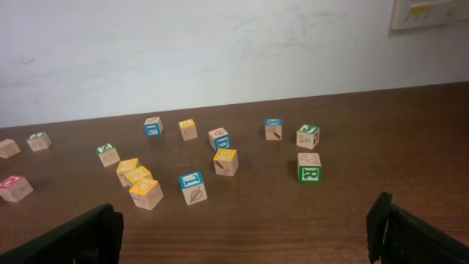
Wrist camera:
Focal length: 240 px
1. In standard pixel coordinates, does the cube at pixel (310, 169) have a smaller x-coordinate than the block at pixel (191, 180)?
No.
2. Is the horizontal gap from the cube at pixel (310, 169) to the left edge bigger than half the image width?
Yes.
